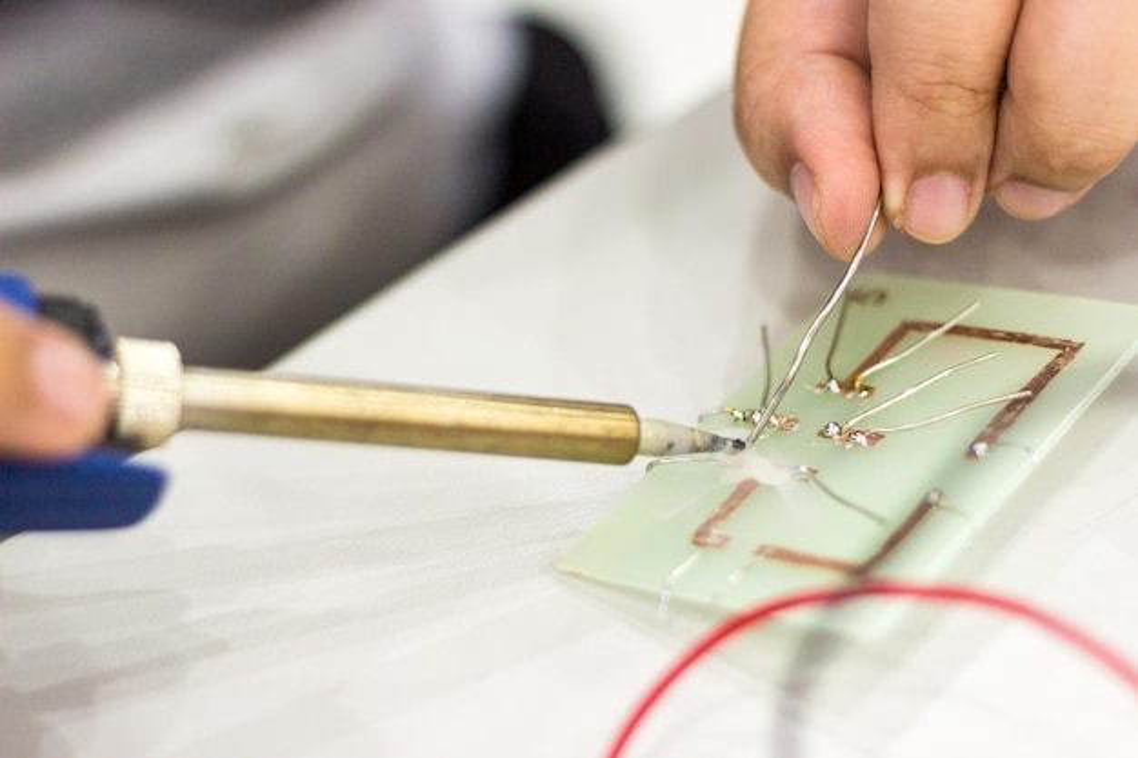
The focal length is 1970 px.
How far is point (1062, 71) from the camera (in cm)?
31.7
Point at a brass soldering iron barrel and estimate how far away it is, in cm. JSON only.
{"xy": [409, 415], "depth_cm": 28.0}
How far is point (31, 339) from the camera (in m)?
0.246
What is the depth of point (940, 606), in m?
0.284
